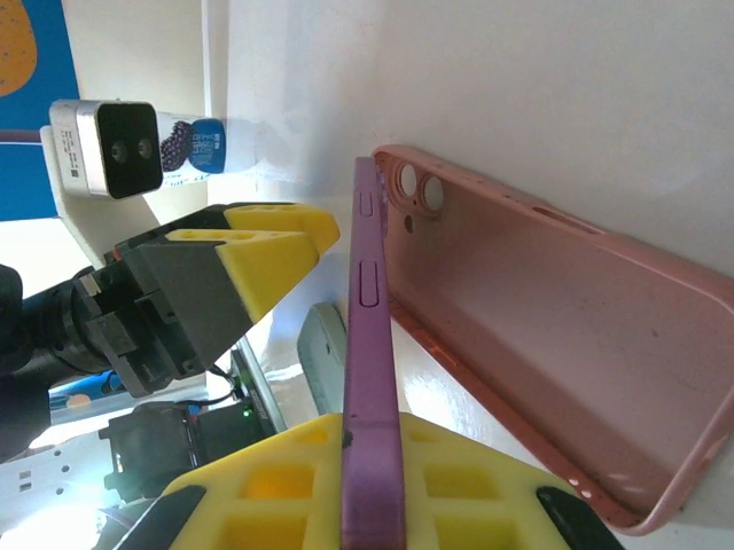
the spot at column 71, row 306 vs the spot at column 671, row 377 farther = The spot at column 71, row 306.
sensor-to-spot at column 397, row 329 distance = 21.9 centimetres.
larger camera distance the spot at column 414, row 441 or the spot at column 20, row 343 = The spot at column 20, row 343.
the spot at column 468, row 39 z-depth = 15.2 centimetres.
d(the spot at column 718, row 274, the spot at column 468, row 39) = 10.5 centimetres.
